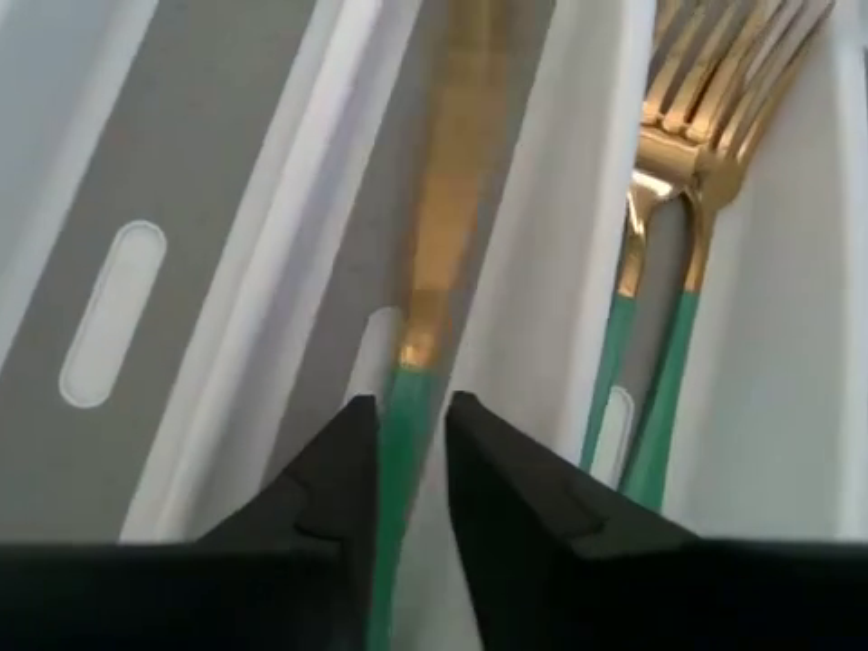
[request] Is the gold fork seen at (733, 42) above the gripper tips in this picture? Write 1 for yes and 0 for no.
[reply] 1.
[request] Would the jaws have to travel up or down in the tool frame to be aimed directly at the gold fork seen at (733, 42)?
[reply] You'd move up.
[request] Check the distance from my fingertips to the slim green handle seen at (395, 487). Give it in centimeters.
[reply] It's 1.3cm.
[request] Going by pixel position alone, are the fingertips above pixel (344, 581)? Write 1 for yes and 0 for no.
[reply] 1.
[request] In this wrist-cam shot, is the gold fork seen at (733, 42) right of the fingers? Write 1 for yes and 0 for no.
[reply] 1
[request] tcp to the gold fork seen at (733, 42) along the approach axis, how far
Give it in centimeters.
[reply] Approximately 7.1cm.
